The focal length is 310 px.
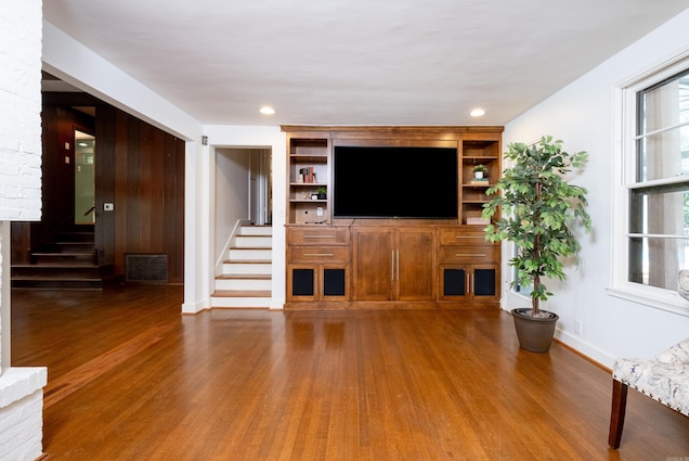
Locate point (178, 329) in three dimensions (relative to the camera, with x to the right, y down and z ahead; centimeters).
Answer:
(-180, 107, 336)

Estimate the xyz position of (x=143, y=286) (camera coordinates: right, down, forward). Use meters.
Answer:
(-3.63, 1.02, 5.62)

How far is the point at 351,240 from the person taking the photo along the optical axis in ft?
13.6

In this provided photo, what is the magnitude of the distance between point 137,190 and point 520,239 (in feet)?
20.6

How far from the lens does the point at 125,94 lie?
8.85 feet

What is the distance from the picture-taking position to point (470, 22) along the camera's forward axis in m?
1.95

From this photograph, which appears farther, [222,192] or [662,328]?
[222,192]

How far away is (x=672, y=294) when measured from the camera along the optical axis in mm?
2075

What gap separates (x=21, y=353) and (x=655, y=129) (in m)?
5.37

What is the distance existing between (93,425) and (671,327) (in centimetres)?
355

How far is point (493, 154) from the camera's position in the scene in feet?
14.2

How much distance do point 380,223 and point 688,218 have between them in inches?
109

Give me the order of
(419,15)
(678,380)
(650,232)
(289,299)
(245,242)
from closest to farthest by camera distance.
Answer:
(678,380) → (419,15) → (650,232) → (289,299) → (245,242)

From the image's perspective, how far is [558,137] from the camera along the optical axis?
3.10 m

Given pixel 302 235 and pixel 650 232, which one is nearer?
pixel 650 232

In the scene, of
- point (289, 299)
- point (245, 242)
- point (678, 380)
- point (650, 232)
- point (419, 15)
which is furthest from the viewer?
point (245, 242)

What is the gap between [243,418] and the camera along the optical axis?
180cm

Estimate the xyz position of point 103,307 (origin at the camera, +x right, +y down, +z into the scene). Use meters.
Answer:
(-3.27, 1.04, 4.22)

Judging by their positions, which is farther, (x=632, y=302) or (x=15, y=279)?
(x=15, y=279)

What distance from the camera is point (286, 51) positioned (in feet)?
7.55

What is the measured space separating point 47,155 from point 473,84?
7.29m

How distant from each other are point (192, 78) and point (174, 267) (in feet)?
13.3

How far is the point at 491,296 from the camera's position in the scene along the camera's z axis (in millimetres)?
4176
